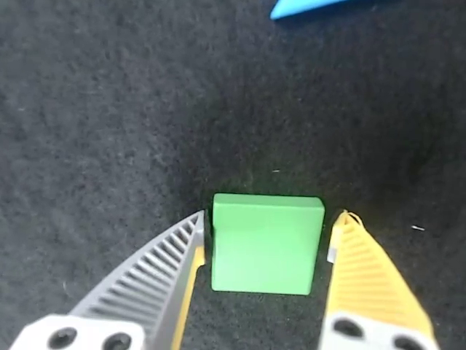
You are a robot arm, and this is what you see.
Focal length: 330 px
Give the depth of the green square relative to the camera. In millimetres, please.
About 105 mm
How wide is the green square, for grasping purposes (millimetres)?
About 33 mm
